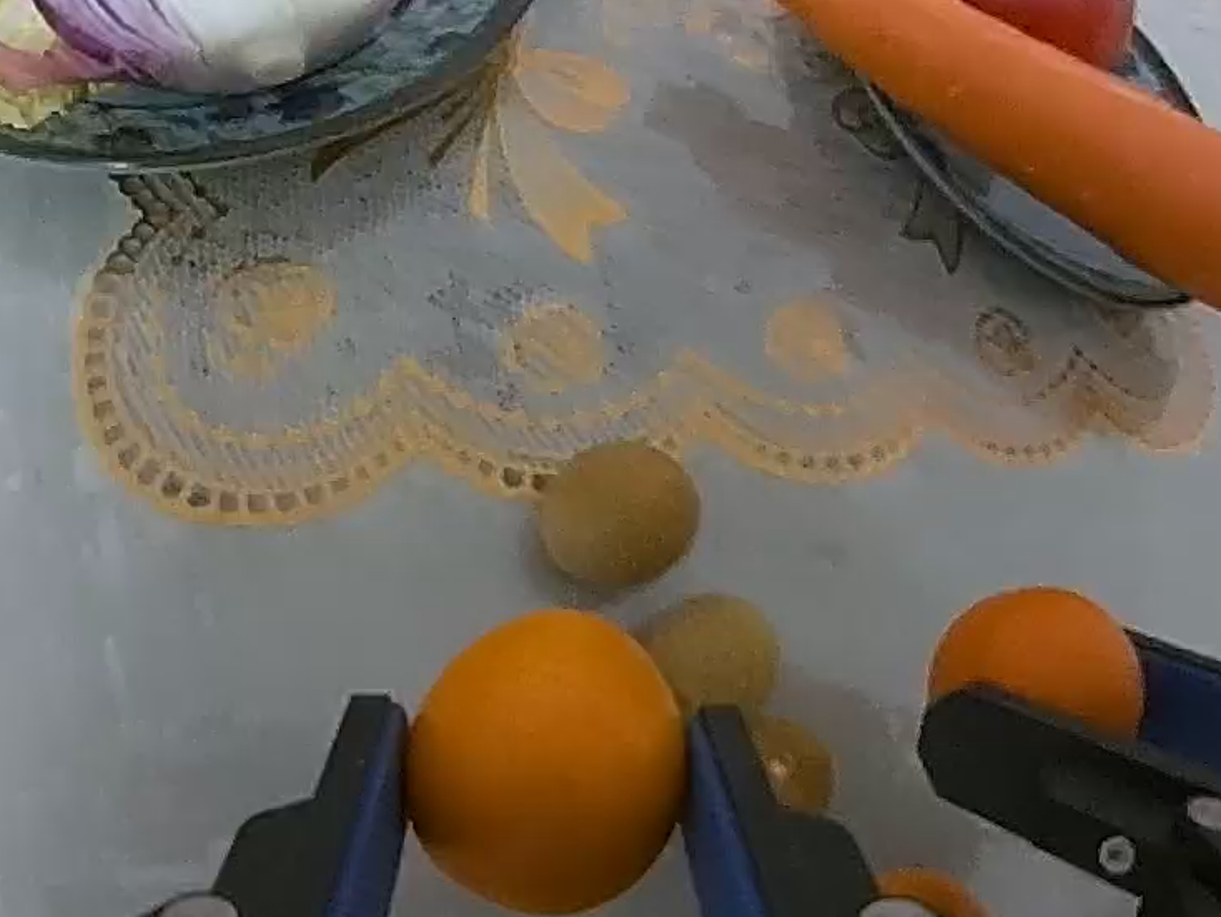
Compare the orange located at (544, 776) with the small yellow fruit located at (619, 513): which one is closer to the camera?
orange
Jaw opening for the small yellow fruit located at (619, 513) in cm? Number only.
2.8
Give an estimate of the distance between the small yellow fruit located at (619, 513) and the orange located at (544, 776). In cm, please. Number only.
7.4
